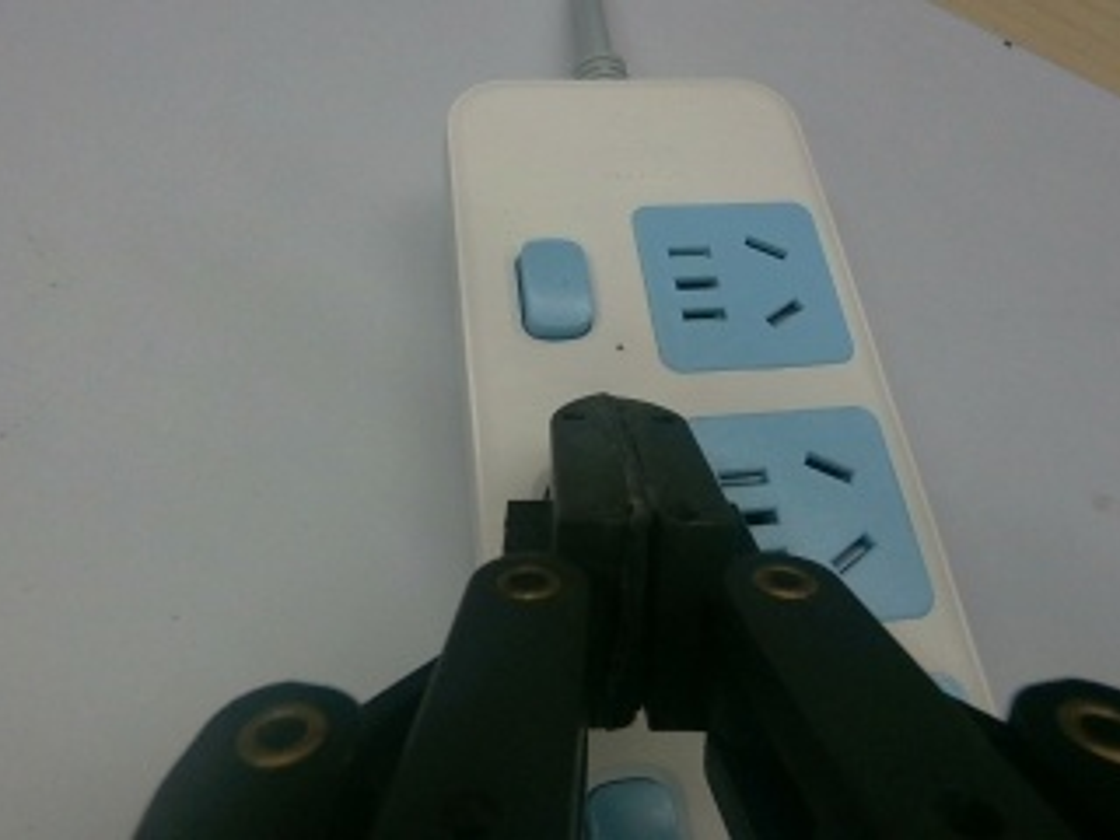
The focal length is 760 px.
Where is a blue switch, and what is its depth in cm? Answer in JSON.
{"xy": [554, 278], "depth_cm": 12.5}
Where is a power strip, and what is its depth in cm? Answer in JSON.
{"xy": [656, 288], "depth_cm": 12.9}
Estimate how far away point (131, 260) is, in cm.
15.5
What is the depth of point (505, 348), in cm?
12.3
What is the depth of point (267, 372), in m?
0.148
